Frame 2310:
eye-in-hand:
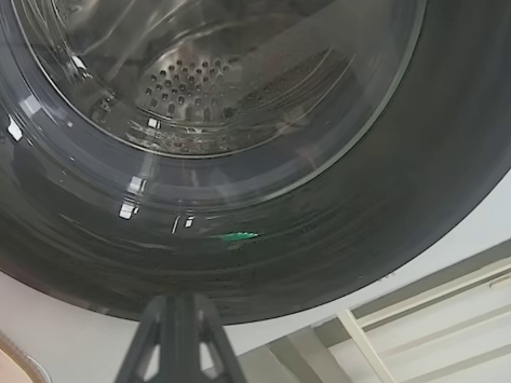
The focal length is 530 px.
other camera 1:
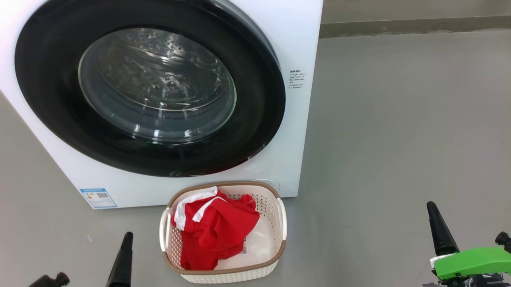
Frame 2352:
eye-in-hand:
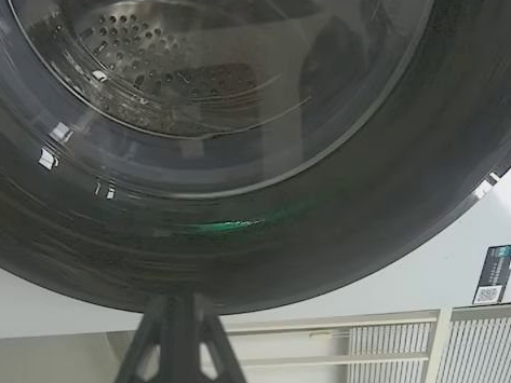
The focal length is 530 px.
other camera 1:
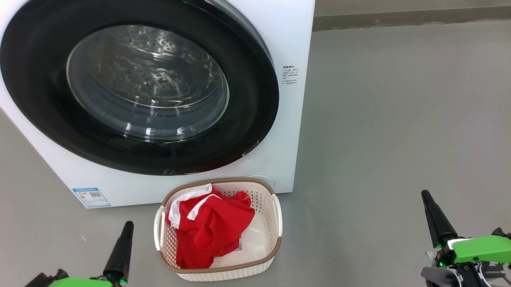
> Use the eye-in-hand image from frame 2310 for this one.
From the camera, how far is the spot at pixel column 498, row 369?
1.836 meters.
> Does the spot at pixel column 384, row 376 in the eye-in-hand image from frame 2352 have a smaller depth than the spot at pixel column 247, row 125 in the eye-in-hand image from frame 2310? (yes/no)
No.
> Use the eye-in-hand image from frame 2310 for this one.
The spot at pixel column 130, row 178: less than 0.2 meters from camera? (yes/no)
No.
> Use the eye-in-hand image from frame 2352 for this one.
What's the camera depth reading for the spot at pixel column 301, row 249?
0.431 meters.
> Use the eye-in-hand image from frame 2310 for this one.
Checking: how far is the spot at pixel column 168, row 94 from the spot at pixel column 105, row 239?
0.138 meters.
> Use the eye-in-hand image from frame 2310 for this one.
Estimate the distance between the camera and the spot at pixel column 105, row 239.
0.454 meters.
